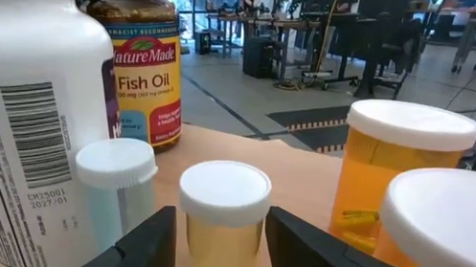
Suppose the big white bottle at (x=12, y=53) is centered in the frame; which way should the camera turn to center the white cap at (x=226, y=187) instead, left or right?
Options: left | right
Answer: right
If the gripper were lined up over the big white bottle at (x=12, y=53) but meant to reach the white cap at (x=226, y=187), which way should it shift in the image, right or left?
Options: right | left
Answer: right
